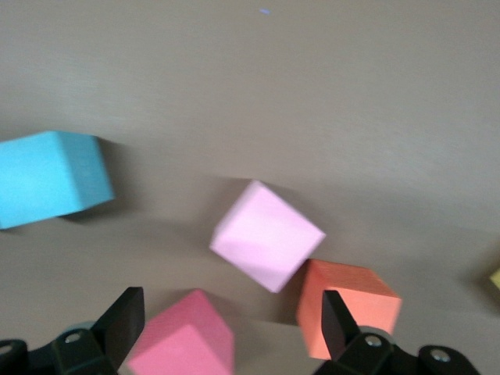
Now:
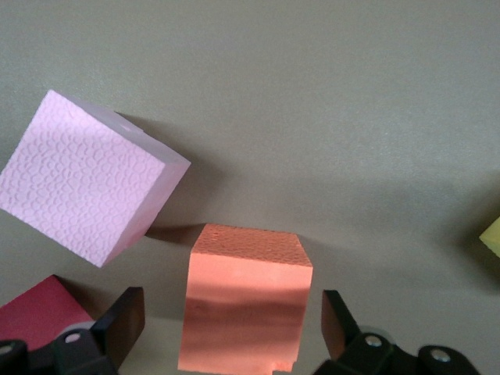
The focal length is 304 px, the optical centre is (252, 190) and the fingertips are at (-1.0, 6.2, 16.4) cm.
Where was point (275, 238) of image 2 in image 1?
[361, 273]
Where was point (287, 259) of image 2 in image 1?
[381, 291]
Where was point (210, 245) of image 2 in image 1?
[331, 280]
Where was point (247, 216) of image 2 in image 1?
[338, 254]
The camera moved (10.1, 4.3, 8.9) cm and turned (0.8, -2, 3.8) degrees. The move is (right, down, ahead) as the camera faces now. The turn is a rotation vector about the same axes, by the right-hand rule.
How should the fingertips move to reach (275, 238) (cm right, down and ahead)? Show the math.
In image 1: (361, 273)
Lens distortion: small
Corrected for the turn = (361, 273) rotated by (-0.8, 2, -3.8) degrees = (379, 271)
Shift in x = 379 − 275 = 104 px
Pixels from centre = 379 − 252 = 127 px
Depth = (focal length × move right − pixels from centre × move ahead) / shift = (304 × 10.1 − 127 × 8.9) / 104 = (3070.4 − 1130.3) / 104 = 1940.1 / 104 = 18.7 cm
Right of the camera = (x − centre x) × depth / focal length = (275 − 252) × 18.7 / 304 = 1.4 cm
Down from the camera = (y − centre y) × depth / focal length = (238 − 190) × 18.7 / 304 = 3.0 cm
From the fingertips = (right, down, depth) − fingertips = (1.4, 3.0, 18.7) − (-1.0, 6.2, 16.4) = (2.4, -3.2, 2.3) cm
Between the fingers? no
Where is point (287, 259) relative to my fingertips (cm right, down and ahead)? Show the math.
In image 1: (381, 291)
Lens distortion: small
Corrected for the turn = (381, 291) rotated by (-0.8, 2, -3.8) degrees = (401, 288)
Shift in x = 401 − 287 = 114 px
Pixels from centre = 401 − 252 = 149 px
Depth = (focal length × move right − pixels from centre × move ahead) / shift = (304 × 10.1 − 149 × 8.9) / 114 = (3070.4 − 1326.1) / 114 = 1744.3 / 114 = 15.3 cm
Right of the camera = (x − centre x) × depth / focal length = (287 − 252) × 15.3 / 304 = 1.8 cm
Down from the camera = (y − centre y) × depth / focal length = (259 − 190) × 15.3 / 304 = 3.5 cm
From the fingertips = (right, down, depth) − fingertips = (1.8, 3.5, 15.3) − (-1.0, 6.2, 16.4) = (2.8, -2.7, -1.1) cm
Between the fingers? no
